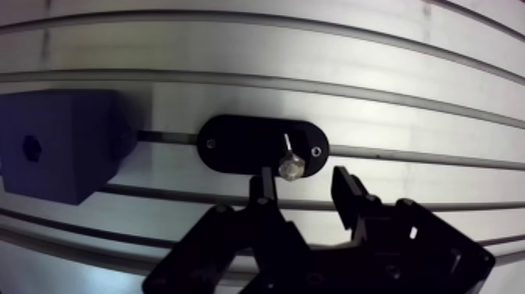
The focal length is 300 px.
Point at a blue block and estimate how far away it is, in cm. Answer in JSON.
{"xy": [66, 144], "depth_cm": 16.6}
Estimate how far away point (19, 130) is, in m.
0.163
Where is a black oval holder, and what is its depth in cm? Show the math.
Pixel: (242, 144)
Edge pixels: (196, 141), (329, 151)
Span in pixels = √((329 - 196)² + (151 - 141)²) = 133 px
Actual span ≈ 10.3 cm
Depth = focal length × actual span / span in pixels = 300 × 10.3 / 133 = 23.2 cm
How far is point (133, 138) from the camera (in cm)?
23.0
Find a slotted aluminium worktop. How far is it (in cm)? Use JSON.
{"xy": [407, 95], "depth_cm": 23.3}
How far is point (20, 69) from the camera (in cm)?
21.9
